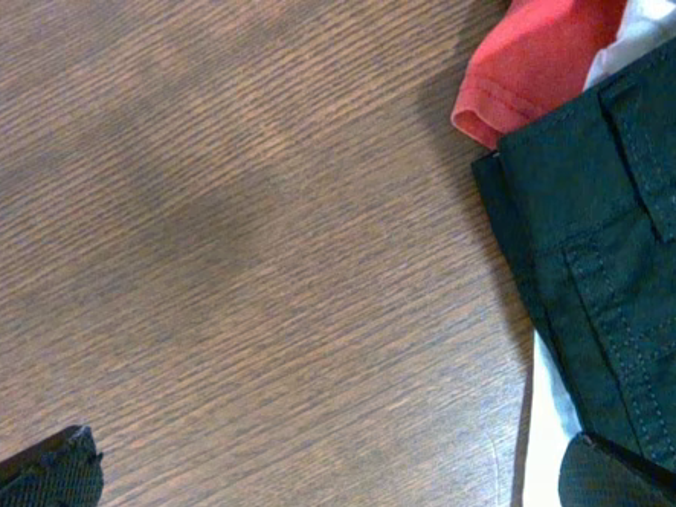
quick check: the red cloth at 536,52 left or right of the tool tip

Right, as far as I can tell.

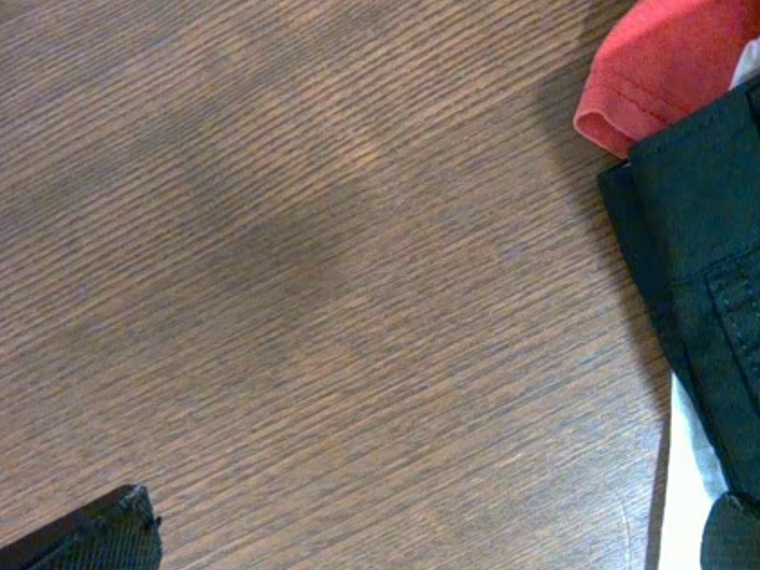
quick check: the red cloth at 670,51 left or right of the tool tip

Right, as far as I can tell.

